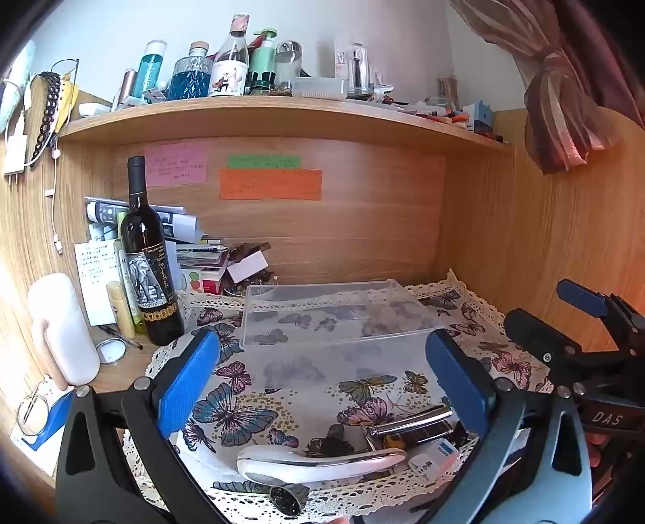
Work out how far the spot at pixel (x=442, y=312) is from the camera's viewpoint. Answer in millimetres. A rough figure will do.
I'd estimate 455 millimetres.
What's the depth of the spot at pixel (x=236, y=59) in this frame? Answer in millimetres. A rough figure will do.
The camera is 231 millimetres from the spot at pixel (x=236, y=59).
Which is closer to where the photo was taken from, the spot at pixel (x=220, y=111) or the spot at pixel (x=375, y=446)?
Looks like the spot at pixel (x=375, y=446).
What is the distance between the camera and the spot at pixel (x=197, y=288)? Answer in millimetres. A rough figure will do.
It's roughly 385 millimetres from the lens.
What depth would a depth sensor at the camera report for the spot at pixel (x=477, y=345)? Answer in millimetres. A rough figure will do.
Roughly 341 millimetres from the viewpoint.
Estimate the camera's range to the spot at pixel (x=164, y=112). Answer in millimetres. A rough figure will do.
It's roughly 206 millimetres from the lens.
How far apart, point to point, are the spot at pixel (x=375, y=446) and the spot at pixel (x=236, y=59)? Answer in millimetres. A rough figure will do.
~477 millimetres
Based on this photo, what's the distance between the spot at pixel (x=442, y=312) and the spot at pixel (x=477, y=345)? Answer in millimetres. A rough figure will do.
Around 122 millimetres.
